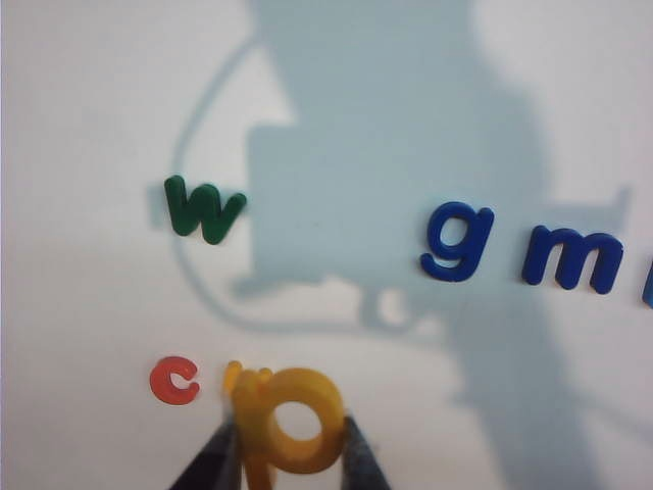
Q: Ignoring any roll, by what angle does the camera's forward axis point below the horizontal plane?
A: 69°
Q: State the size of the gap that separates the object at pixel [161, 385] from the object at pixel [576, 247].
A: 0.15 m
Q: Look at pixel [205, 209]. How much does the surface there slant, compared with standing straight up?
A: 87°
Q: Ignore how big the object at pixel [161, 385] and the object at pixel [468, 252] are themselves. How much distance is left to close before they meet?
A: 0.12 m
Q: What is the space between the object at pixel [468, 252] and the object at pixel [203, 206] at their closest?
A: 0.07 m
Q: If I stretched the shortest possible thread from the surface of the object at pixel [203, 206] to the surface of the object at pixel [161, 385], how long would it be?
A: 0.06 m
